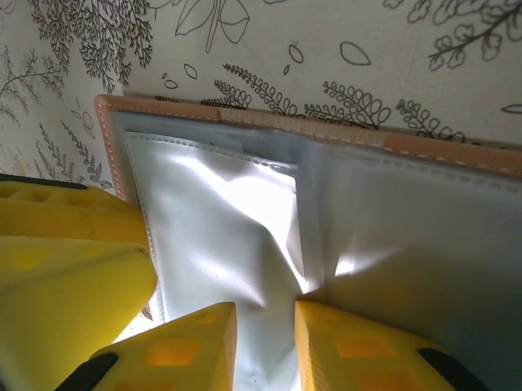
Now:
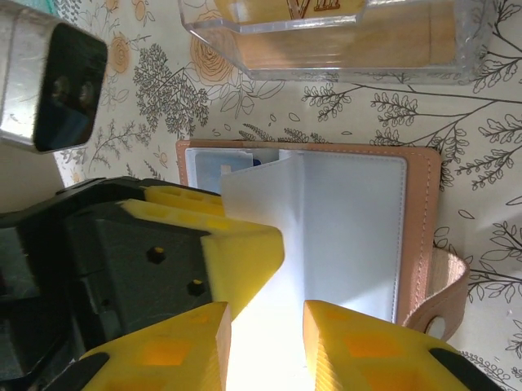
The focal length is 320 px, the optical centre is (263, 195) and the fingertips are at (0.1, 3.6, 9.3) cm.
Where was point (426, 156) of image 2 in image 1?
out of view
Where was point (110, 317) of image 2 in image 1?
out of view
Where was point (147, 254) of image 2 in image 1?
out of view
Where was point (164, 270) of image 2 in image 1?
out of view
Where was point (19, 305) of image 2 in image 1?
out of view
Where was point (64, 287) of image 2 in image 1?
out of view
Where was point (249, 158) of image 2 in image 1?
[236, 150]
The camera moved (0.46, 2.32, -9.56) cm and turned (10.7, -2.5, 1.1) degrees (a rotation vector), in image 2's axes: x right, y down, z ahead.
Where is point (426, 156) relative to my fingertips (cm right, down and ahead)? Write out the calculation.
Same point in image 1: out of view, so can't triangulate
Depth by eye ≈ 12.0 cm
Right of the camera = (x − centre x) × depth ÷ focal length = (426 − 263) × 12.0 ÷ 320 = 6.1 cm
Down from the camera = (y − centre y) × depth ÷ focal length = (156 − 195) × 12.0 ÷ 320 = -1.5 cm
Offset = (right, down, depth) − fingertips = (6.1, -1.5, 12.0) − (0.1, 3.6, 9.3) = (6.0, -5.1, 2.7) cm
Between the fingers? no
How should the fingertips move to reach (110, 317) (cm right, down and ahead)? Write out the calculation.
Same point in image 1: out of view, so can't triangulate
Depth by eye ≈ 11.4 cm
Right of the camera = (x − centre x) × depth ÷ focal length = (110 − 263) × 11.4 ÷ 320 = -5.5 cm
Down from the camera = (y − centre y) × depth ÷ focal length = (317 − 195) × 11.4 ÷ 320 = 4.3 cm
Offset = (right, down, depth) − fingertips = (-5.5, 4.3, 11.4) − (0.1, 3.6, 9.3) = (-5.6, 0.7, 2.1) cm
Between the fingers? no
